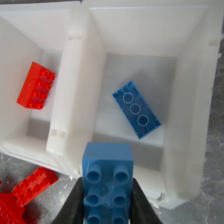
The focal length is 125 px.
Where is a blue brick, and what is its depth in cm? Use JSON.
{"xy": [107, 155], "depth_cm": 7.7}
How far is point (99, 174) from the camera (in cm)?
7.1
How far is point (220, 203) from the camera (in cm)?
14.9
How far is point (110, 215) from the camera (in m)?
0.077
